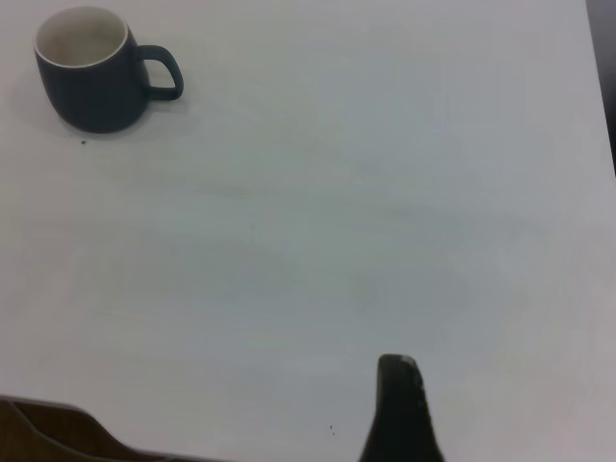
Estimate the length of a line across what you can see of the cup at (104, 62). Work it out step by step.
Physical span ≈ 9.7 cm
Edge pixels: (48, 95), (136, 44)
Span in pixels = sqrt((136 - 48)^2 + (95 - 44)^2) = 102 px
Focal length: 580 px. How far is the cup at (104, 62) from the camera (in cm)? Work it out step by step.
Depth = focal length * physical span / span in pixels = 580 * 9.7 / 102 = 55.2 cm
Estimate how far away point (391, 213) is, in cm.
54.4
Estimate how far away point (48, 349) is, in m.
0.476
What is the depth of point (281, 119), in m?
0.592
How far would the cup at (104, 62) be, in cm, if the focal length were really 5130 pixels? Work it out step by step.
Depth = focal length * physical span / span in pixels = 5130 * 9.7 / 102 = 487.9 cm
